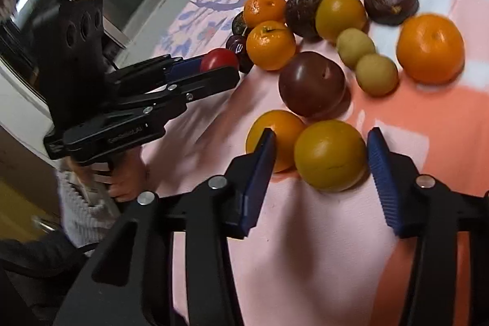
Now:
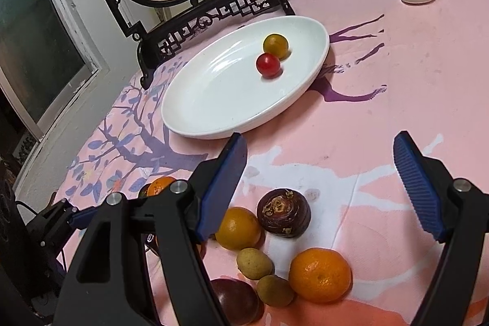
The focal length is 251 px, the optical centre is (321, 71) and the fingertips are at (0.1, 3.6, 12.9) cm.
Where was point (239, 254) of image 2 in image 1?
[341, 33]
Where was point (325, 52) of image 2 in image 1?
out of view
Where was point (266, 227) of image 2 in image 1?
[373, 11]
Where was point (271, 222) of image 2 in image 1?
[379, 3]
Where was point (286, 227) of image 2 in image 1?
[395, 6]
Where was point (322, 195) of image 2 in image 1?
out of view
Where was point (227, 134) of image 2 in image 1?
out of view
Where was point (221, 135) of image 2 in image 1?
out of view
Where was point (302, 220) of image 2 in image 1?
[411, 3]
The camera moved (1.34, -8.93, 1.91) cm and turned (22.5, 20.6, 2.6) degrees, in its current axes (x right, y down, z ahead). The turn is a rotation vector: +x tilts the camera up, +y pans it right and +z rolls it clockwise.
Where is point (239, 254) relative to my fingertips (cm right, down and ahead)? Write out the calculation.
In image 1: (341, 33)
Lens distortion: too large to triangulate
Depth ≈ 13.5 cm
Right of the camera ≈ -5.8 cm
Down from the camera ≈ 12.9 cm
From the fingertips = (right, down, depth) - fingertips = (-5.8, 12.9, 13.5) - (0.1, 3.6, 12.9) = (-5.9, 9.3, 0.6) cm
Would the fingertips close on that exact spot? no
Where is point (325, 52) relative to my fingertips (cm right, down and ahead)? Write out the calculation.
In image 1: out of view, so can't triangulate
Depth ≈ 28.3 cm
Right of the camera = (x - centre x) · depth / focal length = (325 - 321) · 28.3 / 251 = 0.5 cm
Down from the camera = (y - centre y) · depth / focal length = (52 - 71) · 28.3 / 251 = -2.1 cm
From the fingertips = (right, down, depth) - fingertips = (0.5, -2.1, 28.3) - (0.1, 3.6, 12.9) = (0.4, -5.7, 15.4) cm
Would the fingertips close on that exact spot? no
